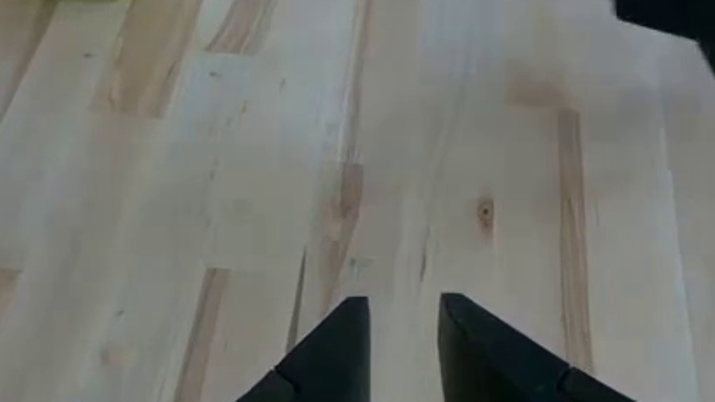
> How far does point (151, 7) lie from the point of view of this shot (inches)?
13.6
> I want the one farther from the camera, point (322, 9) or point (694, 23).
point (322, 9)
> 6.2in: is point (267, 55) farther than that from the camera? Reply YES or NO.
YES.
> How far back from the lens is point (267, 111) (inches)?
12.1
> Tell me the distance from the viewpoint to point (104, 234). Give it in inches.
10.8
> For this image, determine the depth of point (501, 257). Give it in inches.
10.4
